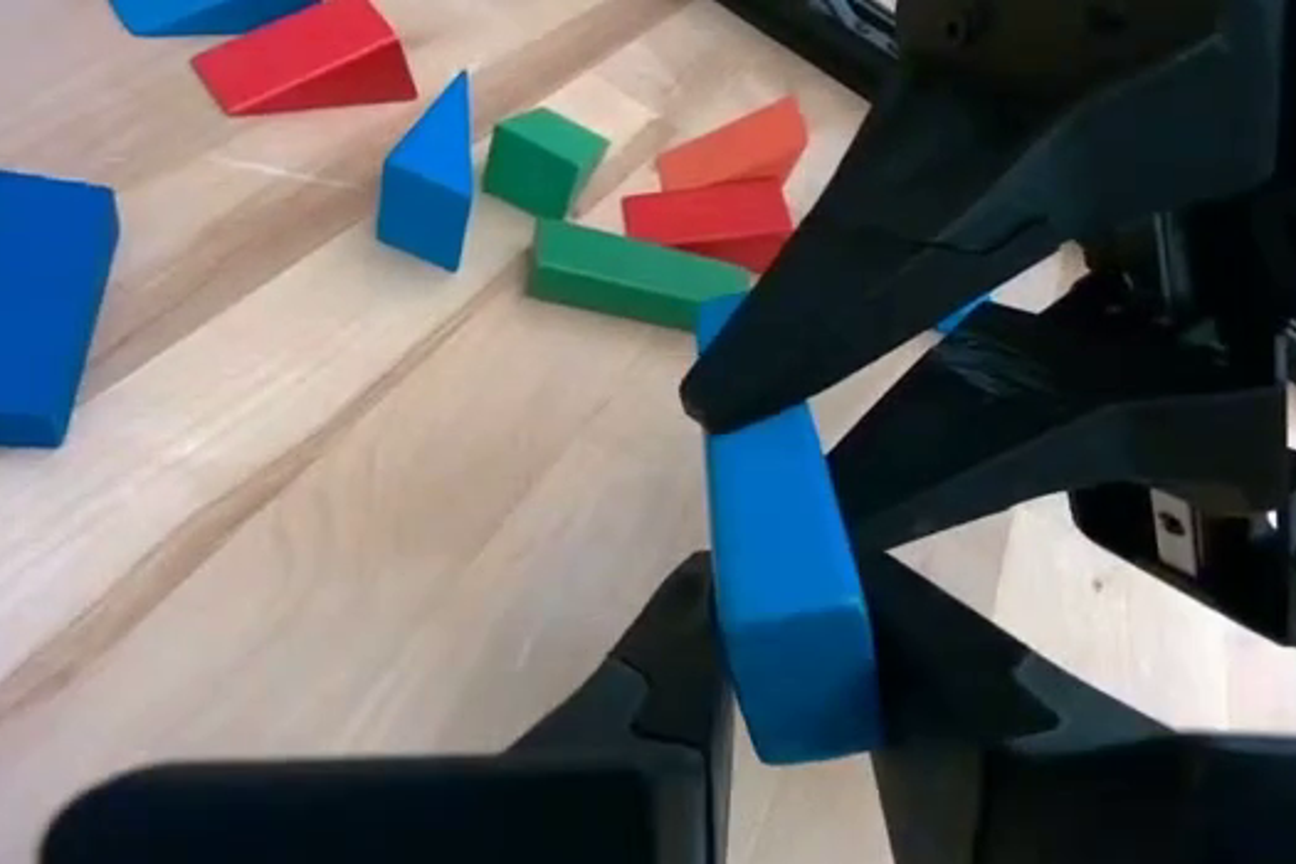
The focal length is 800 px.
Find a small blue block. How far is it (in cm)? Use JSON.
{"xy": [423, 206], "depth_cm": 23.1}
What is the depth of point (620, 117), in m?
0.33
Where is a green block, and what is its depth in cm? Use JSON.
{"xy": [544, 156], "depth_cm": 26.3}
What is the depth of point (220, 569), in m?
0.17
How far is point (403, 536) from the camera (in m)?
0.20
